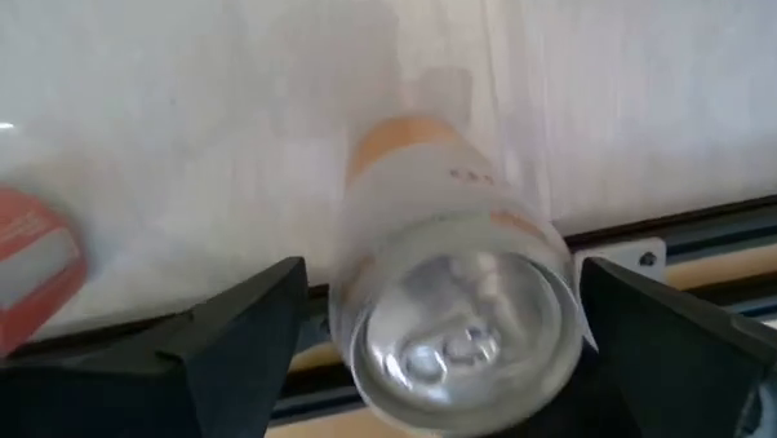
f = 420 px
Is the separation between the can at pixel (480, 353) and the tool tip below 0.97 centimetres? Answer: No
